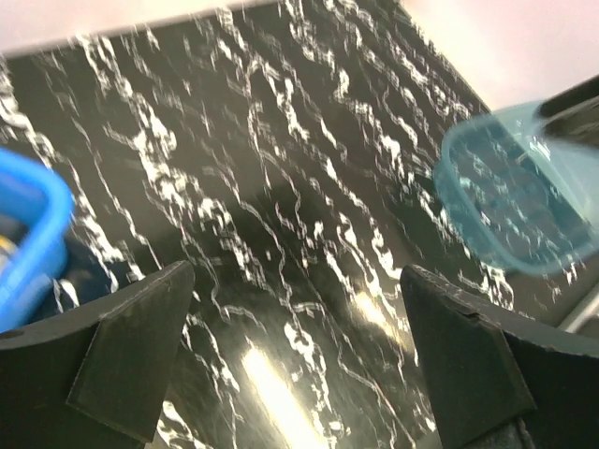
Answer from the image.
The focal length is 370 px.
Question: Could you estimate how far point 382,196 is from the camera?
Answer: about 55.6 cm

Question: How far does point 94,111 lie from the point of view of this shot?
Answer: about 48.2 cm

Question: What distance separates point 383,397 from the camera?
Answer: about 44.3 cm

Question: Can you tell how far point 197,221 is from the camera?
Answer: about 46.4 cm

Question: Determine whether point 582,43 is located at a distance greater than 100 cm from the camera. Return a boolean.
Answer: false

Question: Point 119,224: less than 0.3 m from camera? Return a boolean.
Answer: false

